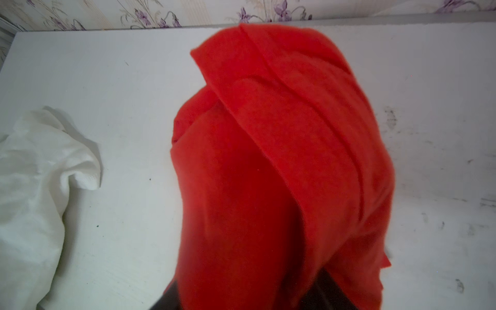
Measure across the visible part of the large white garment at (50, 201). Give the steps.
Actual span ≈ 25.0 cm
Opposite edges: (50, 113), (50, 286)
Span in the image = 286 - 113 = 173 px
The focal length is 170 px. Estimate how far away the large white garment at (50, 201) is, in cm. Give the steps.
Depth = focal length * actual span / span in the image = 170 * 25.0 / 173 = 24.6 cm
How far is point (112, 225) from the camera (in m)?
0.23
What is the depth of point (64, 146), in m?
0.26
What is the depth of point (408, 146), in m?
0.16
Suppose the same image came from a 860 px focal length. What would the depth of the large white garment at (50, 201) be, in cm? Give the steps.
Depth = focal length * actual span / span in the image = 860 * 25.0 / 173 = 124.3 cm
